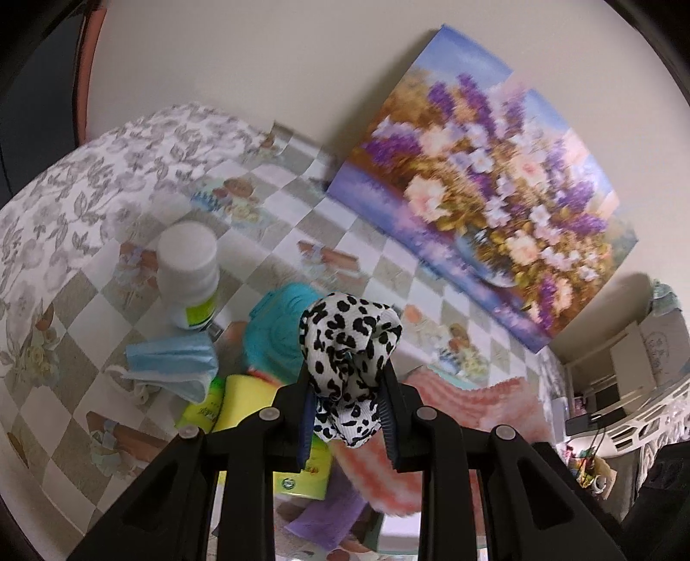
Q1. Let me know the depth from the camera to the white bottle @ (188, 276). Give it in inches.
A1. approx. 6.7 in

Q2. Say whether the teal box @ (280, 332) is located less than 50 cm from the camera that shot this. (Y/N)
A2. Y

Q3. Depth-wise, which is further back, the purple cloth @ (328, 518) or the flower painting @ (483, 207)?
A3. the flower painting

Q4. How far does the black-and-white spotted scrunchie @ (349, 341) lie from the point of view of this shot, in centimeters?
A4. approx. 9.8 cm

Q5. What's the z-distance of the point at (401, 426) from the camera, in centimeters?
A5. approx. 7.4 cm

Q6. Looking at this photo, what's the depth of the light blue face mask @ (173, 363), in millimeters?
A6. approx. 186 mm

